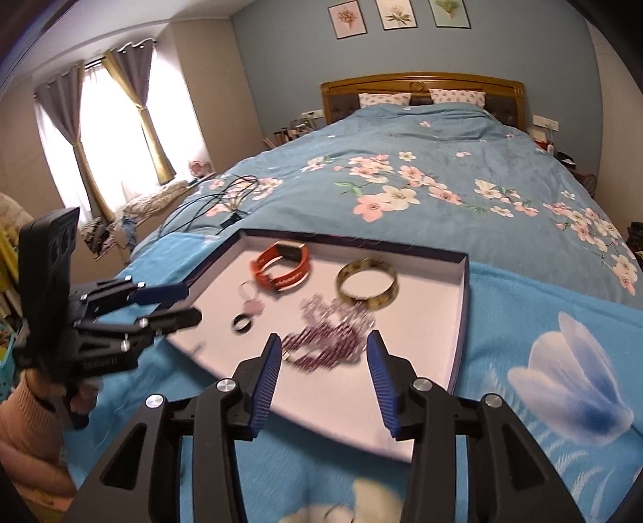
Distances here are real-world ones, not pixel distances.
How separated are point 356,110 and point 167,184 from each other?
193.0 cm

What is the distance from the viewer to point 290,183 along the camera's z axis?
65.0 cm

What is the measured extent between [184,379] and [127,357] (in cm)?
10.1

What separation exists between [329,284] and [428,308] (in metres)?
0.10

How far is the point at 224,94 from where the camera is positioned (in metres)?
1.93

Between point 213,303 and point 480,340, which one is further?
point 213,303

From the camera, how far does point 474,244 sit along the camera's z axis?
0.35 m

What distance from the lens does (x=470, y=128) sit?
1.08m

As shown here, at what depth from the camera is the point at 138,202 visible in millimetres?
1675

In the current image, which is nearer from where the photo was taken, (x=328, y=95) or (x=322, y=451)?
(x=322, y=451)

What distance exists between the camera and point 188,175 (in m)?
2.17

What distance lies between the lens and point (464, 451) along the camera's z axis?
0.11m

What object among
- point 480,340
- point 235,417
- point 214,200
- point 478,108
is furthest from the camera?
point 478,108

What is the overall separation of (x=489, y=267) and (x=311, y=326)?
0.19 meters

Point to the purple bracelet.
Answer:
(326, 348)

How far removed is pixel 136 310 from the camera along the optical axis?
0.29 meters

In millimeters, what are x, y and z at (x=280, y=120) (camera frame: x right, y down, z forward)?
(-470, -1770, 2323)

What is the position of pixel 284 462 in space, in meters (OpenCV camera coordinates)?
(-0.026, 0.125, 0.133)
